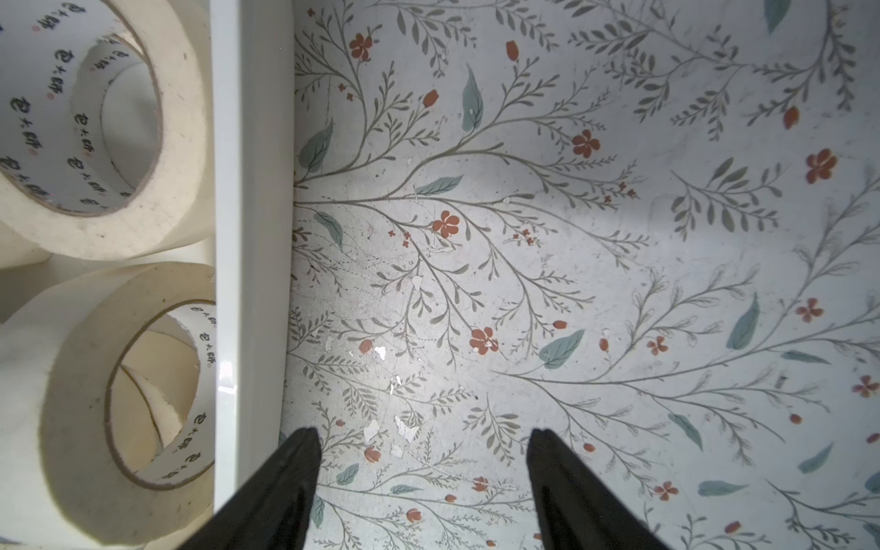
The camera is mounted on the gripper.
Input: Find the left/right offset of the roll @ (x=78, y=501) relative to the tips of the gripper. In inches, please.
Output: It comes to 4.7 inches to the left.
